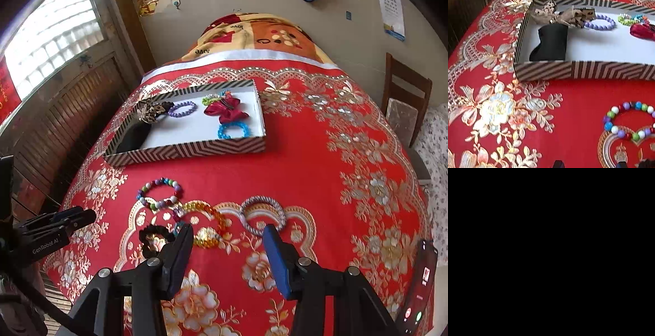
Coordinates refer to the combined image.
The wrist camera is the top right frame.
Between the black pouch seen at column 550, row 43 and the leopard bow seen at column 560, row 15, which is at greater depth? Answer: the leopard bow
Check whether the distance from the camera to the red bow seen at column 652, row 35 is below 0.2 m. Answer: no
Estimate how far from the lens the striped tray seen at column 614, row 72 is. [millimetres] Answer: 235 mm
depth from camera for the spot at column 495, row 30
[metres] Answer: 0.36 m
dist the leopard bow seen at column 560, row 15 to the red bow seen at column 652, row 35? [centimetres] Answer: 19 cm
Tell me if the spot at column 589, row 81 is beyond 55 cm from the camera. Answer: no
